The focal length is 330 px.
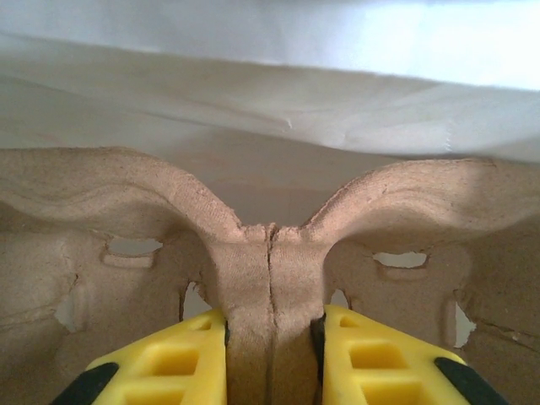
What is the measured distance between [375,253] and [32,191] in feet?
0.337

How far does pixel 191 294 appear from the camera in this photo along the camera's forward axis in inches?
4.31

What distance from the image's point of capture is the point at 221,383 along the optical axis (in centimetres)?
6.3

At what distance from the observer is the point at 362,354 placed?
7.1 centimetres

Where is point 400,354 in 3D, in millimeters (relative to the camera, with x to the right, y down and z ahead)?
(27, 31, 67)

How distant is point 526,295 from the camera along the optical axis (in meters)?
0.109

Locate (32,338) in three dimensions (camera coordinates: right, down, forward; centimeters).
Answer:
(-7.5, 4.3, 10.3)

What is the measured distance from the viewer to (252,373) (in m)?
0.076

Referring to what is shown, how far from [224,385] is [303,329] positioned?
0.074 ft

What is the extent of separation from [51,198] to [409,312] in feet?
0.374

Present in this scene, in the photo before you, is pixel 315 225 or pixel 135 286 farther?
pixel 135 286

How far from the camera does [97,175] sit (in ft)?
0.262

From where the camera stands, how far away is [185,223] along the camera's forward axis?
9.0 centimetres

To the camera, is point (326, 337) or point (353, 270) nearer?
point (326, 337)

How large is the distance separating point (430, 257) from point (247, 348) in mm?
74

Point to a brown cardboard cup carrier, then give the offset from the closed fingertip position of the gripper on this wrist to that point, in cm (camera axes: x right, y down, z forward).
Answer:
(270, 262), offset (-0.2, -2.0, -1.3)

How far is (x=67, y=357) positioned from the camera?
108 millimetres

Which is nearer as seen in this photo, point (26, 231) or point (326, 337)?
point (326, 337)
